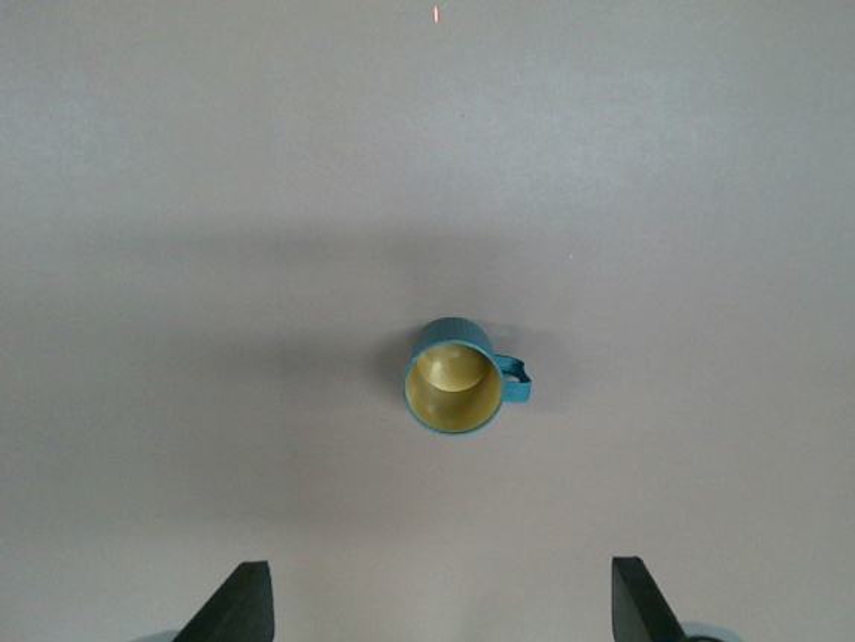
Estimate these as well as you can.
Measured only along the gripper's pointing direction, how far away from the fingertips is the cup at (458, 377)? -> 0.386 meters in the pointing direction.
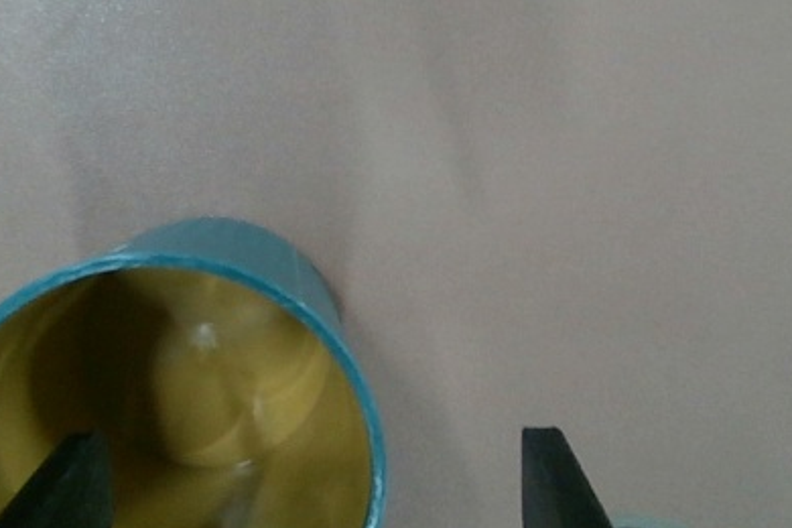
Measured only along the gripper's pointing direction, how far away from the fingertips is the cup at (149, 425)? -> 0.052 meters in the pointing direction.
